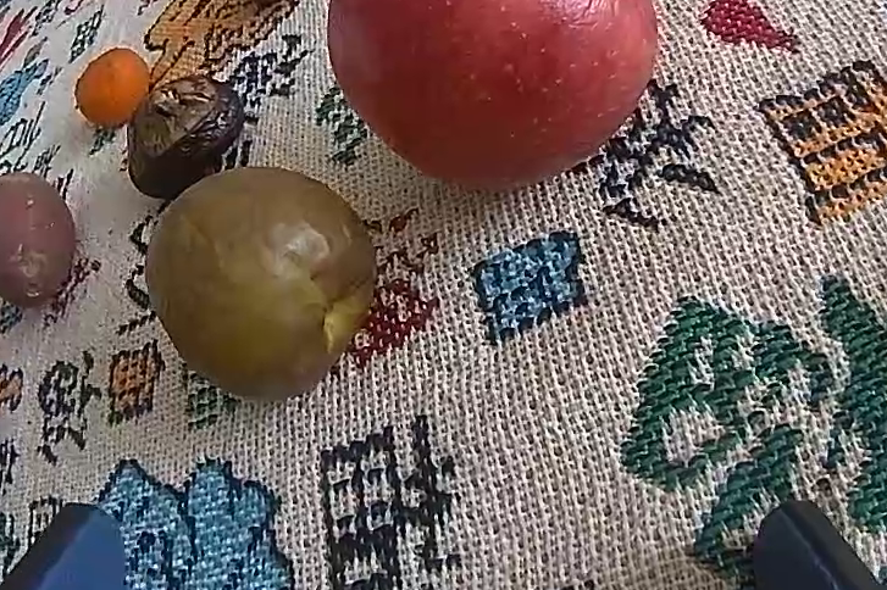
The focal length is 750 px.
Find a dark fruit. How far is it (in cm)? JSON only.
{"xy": [188, 122], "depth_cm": 21.4}
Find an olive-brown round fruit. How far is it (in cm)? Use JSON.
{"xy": [262, 265], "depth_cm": 13.9}
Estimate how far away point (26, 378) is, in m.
0.228
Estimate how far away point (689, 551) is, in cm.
11.5
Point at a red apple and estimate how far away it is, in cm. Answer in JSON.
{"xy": [493, 34], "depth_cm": 12.4}
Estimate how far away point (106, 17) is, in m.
0.348
